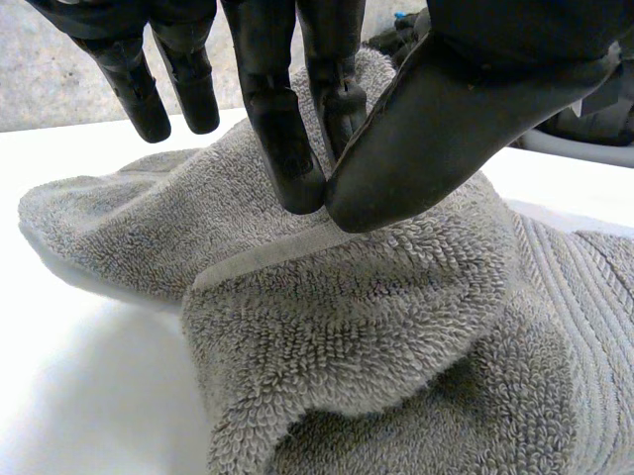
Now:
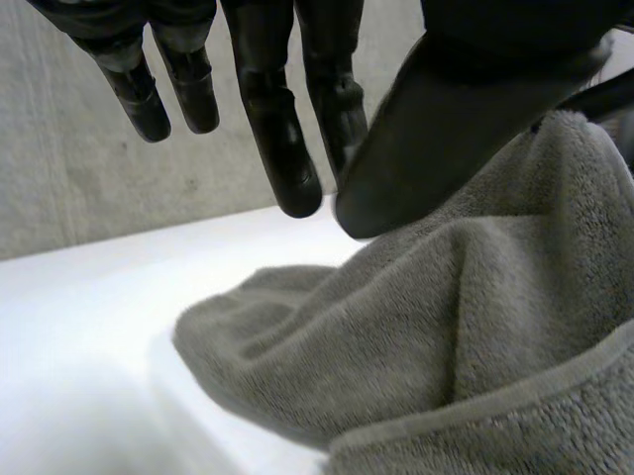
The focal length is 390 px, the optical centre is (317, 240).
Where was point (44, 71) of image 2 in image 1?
out of view
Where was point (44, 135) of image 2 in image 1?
out of view
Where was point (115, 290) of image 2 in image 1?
out of view
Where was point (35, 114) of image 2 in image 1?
out of view
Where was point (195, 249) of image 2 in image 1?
[74, 147]
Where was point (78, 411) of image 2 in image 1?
out of view
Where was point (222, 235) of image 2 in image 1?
[111, 136]
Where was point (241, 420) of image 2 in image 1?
[90, 292]
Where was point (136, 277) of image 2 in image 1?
out of view
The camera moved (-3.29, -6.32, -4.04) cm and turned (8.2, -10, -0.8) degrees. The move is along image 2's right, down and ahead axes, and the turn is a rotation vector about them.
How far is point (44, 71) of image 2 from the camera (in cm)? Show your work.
In image 1: out of view, so can't triangulate
Depth by eye ~ 54.4 cm
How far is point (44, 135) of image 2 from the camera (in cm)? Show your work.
In image 1: out of view, so can't triangulate
Depth by eye ~ 56.1 cm
